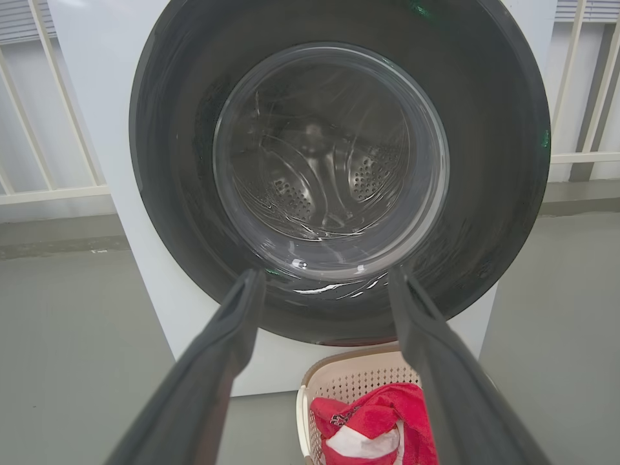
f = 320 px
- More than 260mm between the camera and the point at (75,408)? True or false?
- true
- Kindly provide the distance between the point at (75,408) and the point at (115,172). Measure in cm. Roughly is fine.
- 51cm
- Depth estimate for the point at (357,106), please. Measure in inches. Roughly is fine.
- 17in
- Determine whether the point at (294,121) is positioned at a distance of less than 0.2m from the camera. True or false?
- false
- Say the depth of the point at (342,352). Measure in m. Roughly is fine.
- 0.56m
